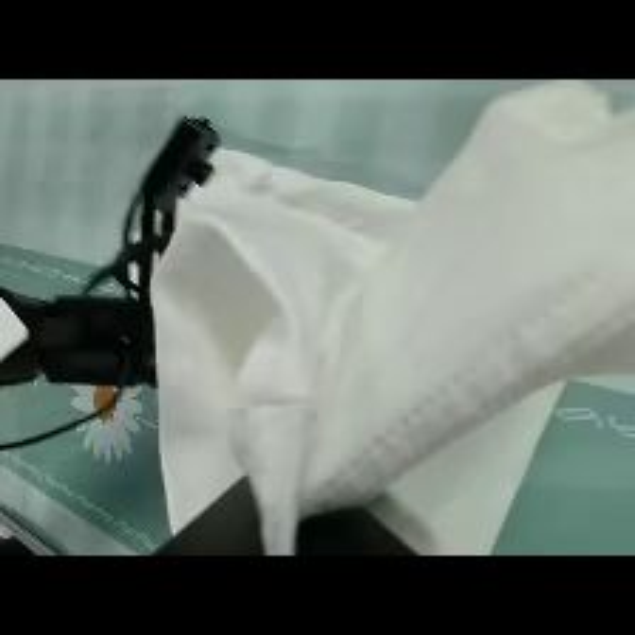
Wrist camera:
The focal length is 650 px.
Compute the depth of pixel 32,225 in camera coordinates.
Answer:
Approximately 0.739 meters
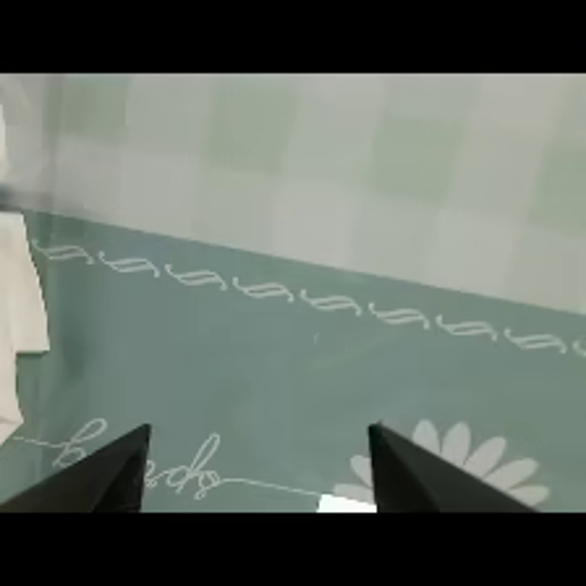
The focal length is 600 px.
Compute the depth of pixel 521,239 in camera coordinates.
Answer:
Approximately 0.291 meters
